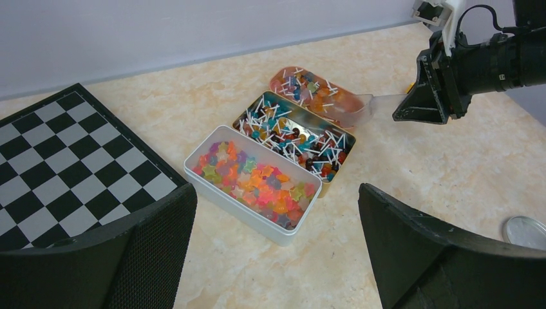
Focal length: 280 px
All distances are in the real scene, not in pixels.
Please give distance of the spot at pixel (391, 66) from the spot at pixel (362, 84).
That's roughly 113 millimeters.
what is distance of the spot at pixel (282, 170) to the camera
Around 450 millimeters.
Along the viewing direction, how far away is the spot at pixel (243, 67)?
Depth: 620 millimeters.
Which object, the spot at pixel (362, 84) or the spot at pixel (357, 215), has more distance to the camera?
The spot at pixel (362, 84) is further.
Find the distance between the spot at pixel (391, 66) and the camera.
Approximately 677 millimeters.
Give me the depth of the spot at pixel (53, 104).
Looks like 483 millimeters.
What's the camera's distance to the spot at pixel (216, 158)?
The spot at pixel (216, 158) sits about 452 millimeters away.
